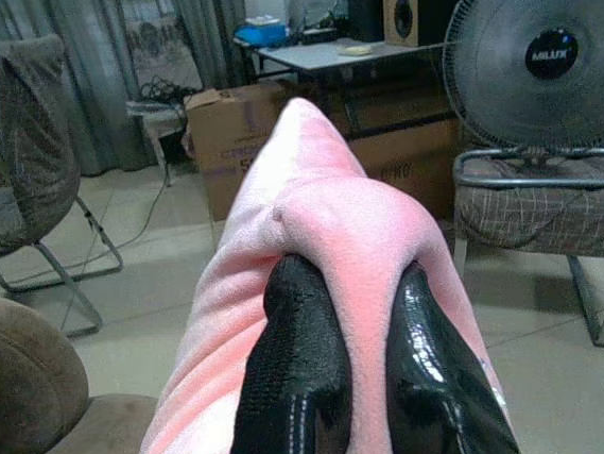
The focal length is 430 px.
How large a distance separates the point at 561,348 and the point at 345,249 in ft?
4.08

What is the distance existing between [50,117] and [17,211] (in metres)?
0.31

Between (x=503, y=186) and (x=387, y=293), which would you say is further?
(x=503, y=186)

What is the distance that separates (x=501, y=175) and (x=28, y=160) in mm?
1228

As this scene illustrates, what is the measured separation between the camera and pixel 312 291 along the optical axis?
0.07 metres

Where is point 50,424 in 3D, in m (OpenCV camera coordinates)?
(-0.353, 0.278, 0.615)

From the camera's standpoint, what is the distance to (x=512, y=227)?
954 millimetres

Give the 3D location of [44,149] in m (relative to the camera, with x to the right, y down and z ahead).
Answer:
(-0.708, -0.213, 1.220)

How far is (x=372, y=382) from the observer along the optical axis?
6.1 cm

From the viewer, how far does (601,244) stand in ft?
3.00

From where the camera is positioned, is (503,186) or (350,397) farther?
(503,186)

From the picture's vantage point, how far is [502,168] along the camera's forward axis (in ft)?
3.62

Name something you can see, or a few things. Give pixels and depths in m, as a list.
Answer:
- pink pillow [323,212]: 0.076 m

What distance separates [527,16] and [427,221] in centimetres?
101.5

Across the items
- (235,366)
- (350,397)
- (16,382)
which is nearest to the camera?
(350,397)

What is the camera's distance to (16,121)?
44.35 inches

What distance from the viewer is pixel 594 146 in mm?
1121

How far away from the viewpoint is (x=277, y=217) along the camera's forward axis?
0.09 metres
